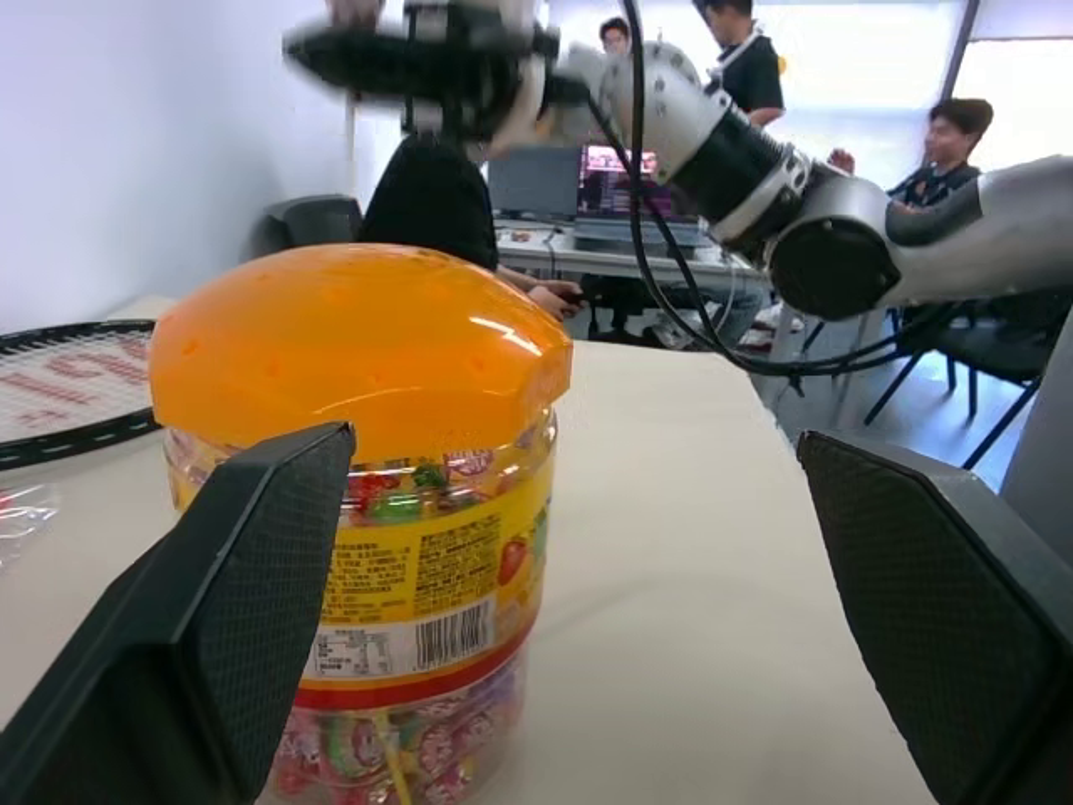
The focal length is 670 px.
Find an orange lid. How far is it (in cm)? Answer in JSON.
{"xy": [362, 361], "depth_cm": 17.1}
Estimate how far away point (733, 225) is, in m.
0.38
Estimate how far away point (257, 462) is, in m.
0.08
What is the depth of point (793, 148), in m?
0.37
